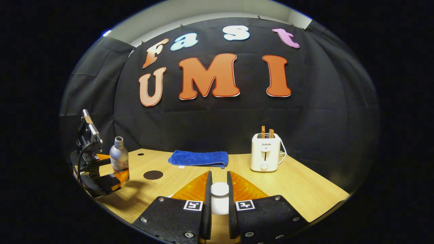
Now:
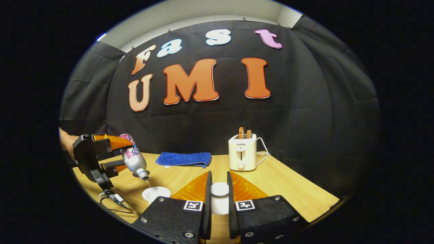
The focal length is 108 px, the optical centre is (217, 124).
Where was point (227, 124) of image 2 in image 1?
[247, 122]
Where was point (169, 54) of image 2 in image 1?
[184, 48]
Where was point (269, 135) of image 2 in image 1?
[287, 134]
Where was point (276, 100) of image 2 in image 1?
[296, 100]
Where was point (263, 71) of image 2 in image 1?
[284, 69]
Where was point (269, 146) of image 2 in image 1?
[287, 146]
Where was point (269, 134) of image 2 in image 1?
[288, 134]
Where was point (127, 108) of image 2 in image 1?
[137, 103]
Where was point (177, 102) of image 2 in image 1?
[193, 98]
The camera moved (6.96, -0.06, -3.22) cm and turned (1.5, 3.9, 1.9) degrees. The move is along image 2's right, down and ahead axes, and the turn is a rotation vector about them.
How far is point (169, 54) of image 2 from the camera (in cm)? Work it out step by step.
Match in image 1: (184, 48)
Lens distortion: too large to triangulate
Depth by eye: about 62.7 cm
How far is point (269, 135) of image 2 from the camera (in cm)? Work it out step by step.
Match in image 1: (287, 134)
Lens distortion: too large to triangulate
Depth by eye: about 61.6 cm
